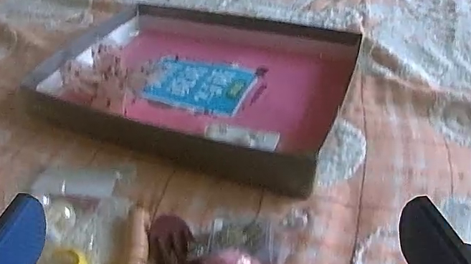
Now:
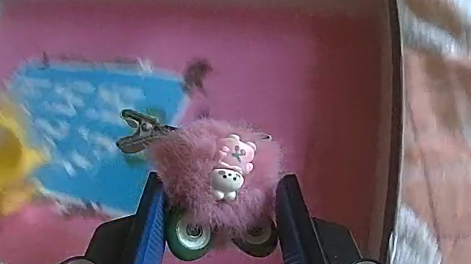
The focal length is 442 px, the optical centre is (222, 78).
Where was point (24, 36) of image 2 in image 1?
[161, 45]
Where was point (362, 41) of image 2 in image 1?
[344, 67]
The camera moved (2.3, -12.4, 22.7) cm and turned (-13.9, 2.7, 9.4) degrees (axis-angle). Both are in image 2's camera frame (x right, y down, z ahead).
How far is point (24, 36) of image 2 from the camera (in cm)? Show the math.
Same point in image 1: (161, 45)
Lens distortion: too large to triangulate
Estimated depth ≈ 28.9 cm
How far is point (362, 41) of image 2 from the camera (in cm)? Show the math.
Same point in image 1: (344, 67)
Lens distortion: too large to triangulate
Estimated depth ≈ 23.4 cm
